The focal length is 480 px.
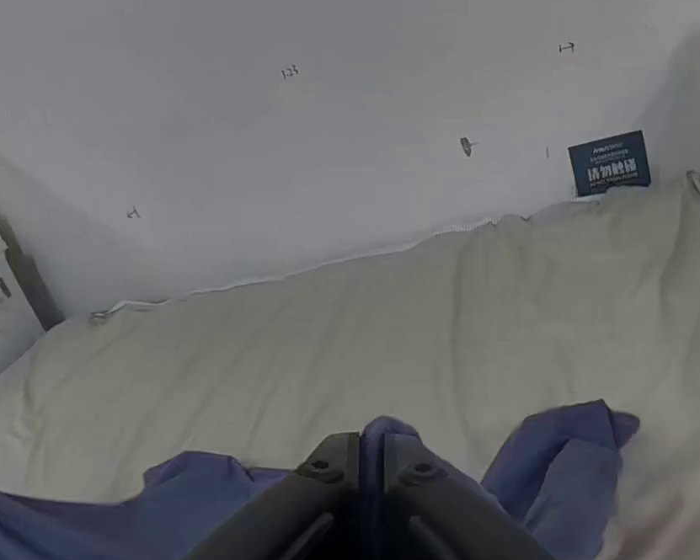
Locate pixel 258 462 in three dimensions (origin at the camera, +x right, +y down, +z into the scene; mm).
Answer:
(-116, 231, 572)

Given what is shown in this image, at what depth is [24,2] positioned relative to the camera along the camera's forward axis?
1.093 m

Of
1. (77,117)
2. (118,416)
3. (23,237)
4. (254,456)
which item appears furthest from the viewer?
(23,237)

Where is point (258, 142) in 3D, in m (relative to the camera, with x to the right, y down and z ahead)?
(-0.229, -0.335, 1.133)

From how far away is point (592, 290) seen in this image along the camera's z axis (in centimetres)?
62.9

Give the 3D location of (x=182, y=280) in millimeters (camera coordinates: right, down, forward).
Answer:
(-509, 6, 1402)

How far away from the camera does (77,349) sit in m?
1.161

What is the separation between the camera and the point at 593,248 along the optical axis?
2.393ft

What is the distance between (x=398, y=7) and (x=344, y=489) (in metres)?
1.029

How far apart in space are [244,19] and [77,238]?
955mm

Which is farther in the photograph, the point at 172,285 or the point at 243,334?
the point at 172,285

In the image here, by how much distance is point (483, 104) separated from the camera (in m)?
0.958

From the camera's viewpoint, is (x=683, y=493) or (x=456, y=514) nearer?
(x=456, y=514)

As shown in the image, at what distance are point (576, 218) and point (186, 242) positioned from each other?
1.031 meters

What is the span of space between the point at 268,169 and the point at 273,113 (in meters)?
0.144

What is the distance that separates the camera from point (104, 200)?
135.2cm

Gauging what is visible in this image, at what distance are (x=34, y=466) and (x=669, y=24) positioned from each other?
4.981 ft

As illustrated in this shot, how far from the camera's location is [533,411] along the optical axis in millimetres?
486

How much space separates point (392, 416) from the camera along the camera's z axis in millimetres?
570

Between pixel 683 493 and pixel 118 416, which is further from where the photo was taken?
pixel 118 416

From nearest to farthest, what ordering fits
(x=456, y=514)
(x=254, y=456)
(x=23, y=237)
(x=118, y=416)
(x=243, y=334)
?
(x=456, y=514), (x=254, y=456), (x=118, y=416), (x=243, y=334), (x=23, y=237)

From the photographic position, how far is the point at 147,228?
1.350 metres

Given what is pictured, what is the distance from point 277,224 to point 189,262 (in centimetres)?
33.1
